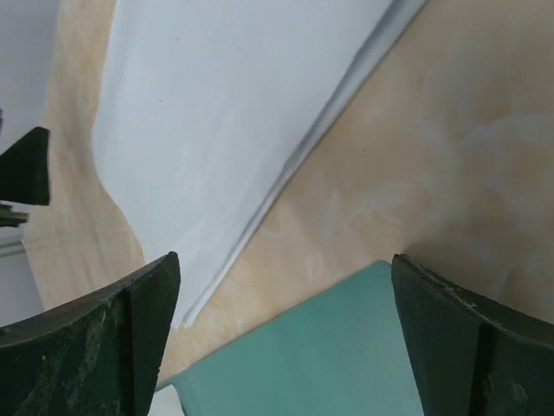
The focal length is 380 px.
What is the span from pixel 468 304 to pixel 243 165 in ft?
0.476

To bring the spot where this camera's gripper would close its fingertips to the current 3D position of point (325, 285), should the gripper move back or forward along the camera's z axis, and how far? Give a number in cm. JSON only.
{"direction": "forward", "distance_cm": 3.3}

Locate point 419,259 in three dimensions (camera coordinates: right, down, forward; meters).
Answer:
(0.055, 0.020, 0.143)

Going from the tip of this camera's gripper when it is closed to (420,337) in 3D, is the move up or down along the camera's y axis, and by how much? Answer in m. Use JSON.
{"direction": "down", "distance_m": 0.020}

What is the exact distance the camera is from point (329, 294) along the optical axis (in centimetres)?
18.1

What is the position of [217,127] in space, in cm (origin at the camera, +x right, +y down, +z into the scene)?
(-3.5, -4.7, 22.3)

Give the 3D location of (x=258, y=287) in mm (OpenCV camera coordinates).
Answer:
(-11, 47, 222)

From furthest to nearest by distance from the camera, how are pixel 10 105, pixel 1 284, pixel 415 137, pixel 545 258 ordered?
pixel 1 284, pixel 10 105, pixel 415 137, pixel 545 258

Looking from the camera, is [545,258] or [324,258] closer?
[545,258]

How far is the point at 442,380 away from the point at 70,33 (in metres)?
0.438

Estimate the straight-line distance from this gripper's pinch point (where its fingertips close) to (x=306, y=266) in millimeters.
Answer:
43

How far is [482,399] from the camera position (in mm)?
78

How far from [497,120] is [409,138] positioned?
3.1 cm

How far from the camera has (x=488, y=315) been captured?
0.276 ft

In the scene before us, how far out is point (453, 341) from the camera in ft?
0.303

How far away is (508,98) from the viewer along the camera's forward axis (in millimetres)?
111

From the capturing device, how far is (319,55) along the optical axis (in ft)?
0.524

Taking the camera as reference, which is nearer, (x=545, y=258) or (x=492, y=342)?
(x=492, y=342)

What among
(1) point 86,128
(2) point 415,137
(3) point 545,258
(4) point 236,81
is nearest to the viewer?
(3) point 545,258

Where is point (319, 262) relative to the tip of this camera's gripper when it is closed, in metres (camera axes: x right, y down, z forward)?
(0.017, 0.005, 0.033)

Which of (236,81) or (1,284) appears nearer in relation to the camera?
(236,81)

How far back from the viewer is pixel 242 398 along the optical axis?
0.256m

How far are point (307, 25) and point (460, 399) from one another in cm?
14.9

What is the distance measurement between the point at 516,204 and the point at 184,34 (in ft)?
0.673

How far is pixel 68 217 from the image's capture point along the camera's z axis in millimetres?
506

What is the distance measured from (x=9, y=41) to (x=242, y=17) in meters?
0.354

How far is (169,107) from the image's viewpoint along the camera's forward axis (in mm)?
261
